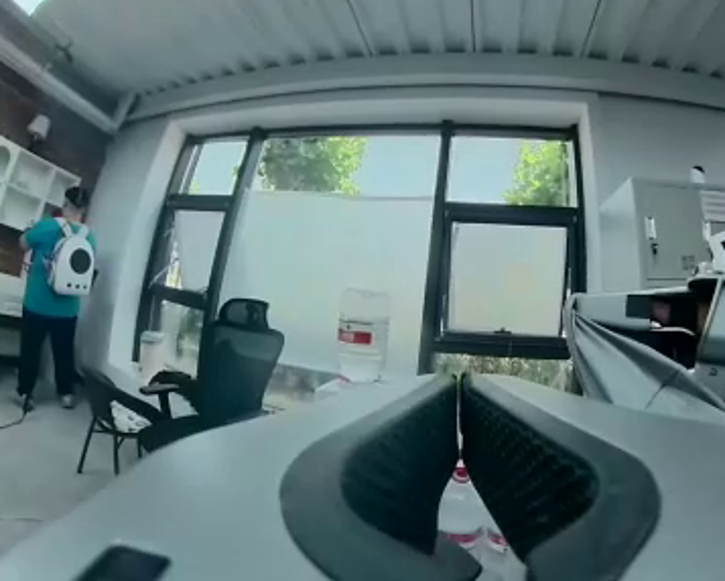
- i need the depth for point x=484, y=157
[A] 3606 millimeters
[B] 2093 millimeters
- [B]
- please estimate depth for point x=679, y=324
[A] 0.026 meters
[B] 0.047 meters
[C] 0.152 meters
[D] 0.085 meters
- [C]
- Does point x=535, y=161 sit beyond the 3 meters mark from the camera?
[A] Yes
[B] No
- [B]
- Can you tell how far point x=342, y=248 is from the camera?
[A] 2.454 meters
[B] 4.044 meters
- [A]
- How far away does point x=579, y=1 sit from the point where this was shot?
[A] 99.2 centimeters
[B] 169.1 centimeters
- [A]
